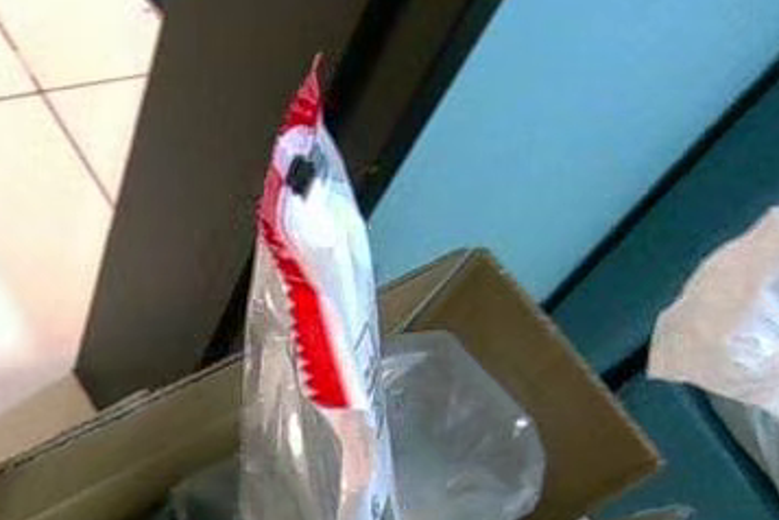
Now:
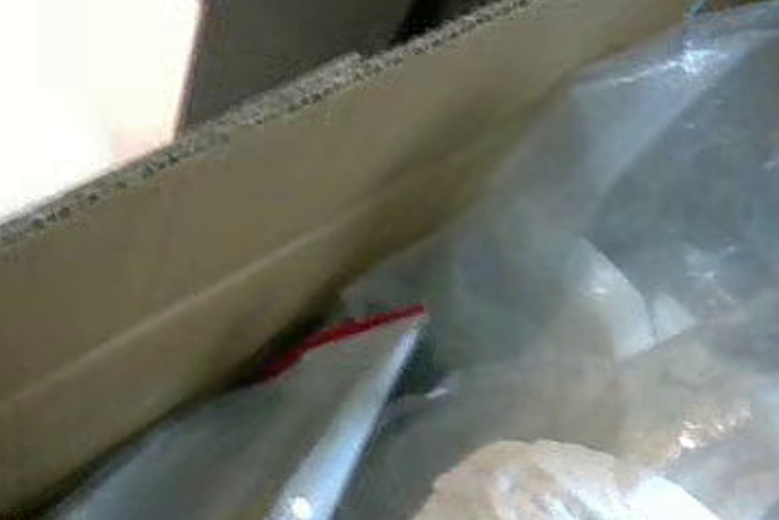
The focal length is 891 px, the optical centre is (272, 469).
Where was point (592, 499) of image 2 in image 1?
out of view
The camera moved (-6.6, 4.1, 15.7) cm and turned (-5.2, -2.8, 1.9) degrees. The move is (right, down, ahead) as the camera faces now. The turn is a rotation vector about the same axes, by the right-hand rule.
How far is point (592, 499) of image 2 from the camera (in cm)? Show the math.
Same point in image 1: out of view, so can't triangulate
Depth by eye ~ 23.6 cm
